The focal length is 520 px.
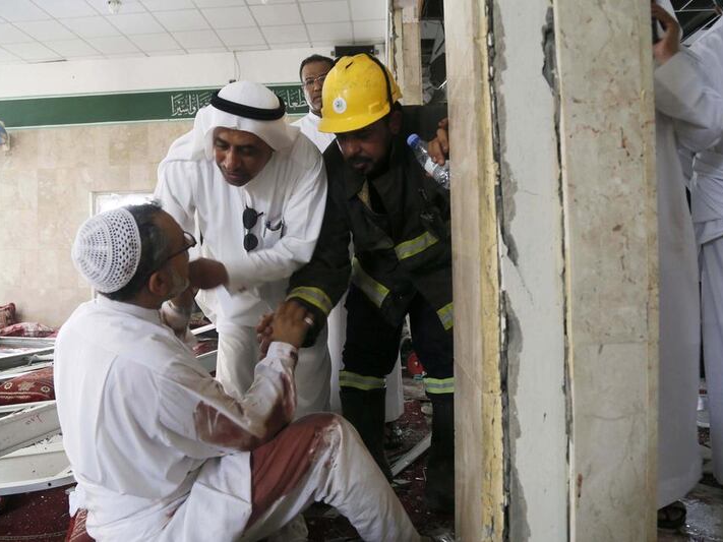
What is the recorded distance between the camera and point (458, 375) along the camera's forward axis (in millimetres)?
1355

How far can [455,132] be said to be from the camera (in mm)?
1252

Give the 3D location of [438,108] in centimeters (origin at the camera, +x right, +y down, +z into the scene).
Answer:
(29, -61, 199)

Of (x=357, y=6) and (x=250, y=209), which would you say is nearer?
(x=250, y=209)

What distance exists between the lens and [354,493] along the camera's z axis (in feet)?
4.51

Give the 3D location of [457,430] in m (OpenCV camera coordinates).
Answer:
(0.25, 0.42, 1.39)

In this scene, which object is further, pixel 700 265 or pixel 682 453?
pixel 700 265

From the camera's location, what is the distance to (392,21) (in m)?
4.64

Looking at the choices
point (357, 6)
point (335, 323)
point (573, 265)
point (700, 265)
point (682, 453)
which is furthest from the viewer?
point (357, 6)

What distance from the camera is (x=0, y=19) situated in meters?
6.25

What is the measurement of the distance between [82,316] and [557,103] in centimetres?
115

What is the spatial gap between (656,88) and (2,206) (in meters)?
8.71

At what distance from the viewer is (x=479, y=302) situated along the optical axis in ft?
3.44

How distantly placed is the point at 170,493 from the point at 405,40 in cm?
394

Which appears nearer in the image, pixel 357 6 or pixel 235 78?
pixel 357 6

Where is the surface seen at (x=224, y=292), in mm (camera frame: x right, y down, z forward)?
(-547, 85, 2073)

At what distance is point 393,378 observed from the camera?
108 inches

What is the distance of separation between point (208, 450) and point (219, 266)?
73 centimetres

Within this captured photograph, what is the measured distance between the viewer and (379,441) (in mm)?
2065

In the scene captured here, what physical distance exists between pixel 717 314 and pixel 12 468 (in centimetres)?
285

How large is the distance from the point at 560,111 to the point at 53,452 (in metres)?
2.60

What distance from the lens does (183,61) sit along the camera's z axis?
24.6 ft

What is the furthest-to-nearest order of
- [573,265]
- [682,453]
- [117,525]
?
[682,453], [117,525], [573,265]
